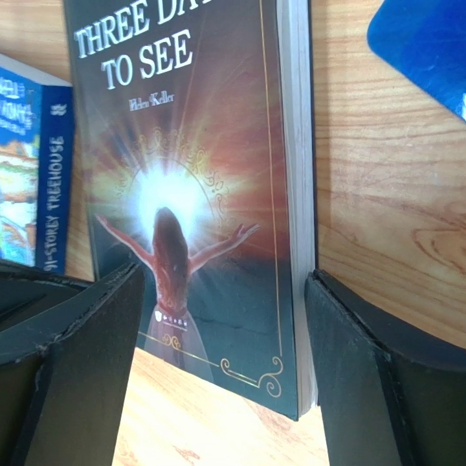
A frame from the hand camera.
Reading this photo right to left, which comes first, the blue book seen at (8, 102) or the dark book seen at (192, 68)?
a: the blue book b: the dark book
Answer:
b
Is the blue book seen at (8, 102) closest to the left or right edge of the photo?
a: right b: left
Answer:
b
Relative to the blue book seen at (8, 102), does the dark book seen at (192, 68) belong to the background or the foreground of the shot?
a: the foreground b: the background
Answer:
a
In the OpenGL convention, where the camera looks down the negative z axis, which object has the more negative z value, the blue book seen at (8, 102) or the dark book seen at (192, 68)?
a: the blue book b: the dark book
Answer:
a
